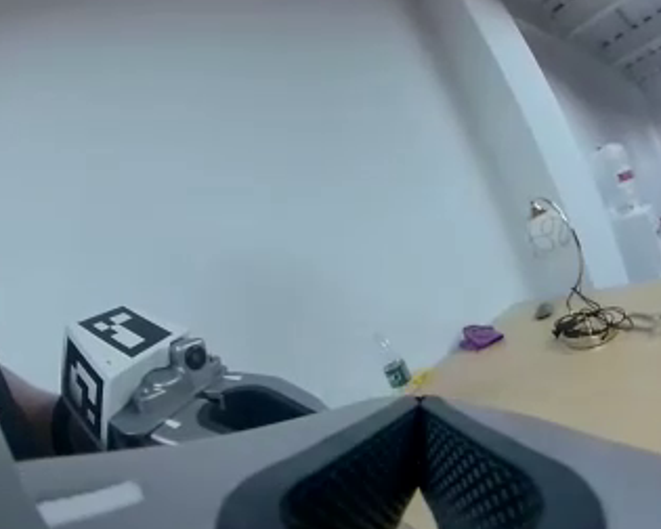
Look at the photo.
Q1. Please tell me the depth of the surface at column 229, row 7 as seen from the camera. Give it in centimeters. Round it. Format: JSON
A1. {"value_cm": 100}

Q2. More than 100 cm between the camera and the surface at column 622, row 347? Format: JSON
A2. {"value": false}

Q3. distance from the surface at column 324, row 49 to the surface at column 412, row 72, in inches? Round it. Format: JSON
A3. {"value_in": 18}

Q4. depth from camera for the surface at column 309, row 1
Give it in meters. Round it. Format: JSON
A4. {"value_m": 1.15}

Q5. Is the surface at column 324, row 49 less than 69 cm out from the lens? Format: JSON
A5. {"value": false}

